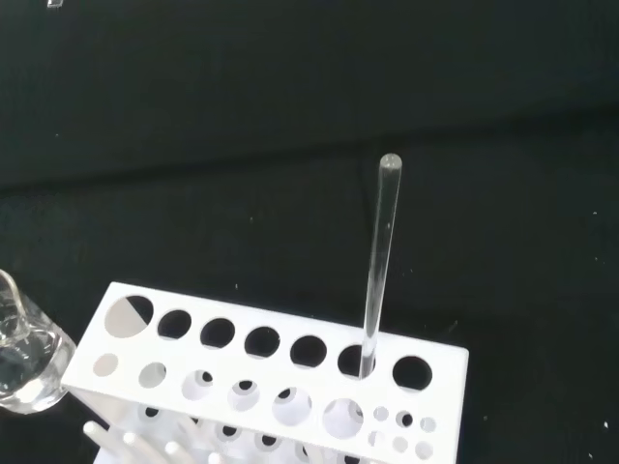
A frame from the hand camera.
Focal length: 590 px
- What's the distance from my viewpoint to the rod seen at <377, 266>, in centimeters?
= 25.5
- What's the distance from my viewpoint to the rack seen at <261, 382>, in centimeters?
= 33.3
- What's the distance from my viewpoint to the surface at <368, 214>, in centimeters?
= 50.4
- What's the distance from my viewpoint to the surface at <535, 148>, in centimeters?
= 52.7
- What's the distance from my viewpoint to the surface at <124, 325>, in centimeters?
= 39.2
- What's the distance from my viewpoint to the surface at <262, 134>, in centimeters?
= 57.3
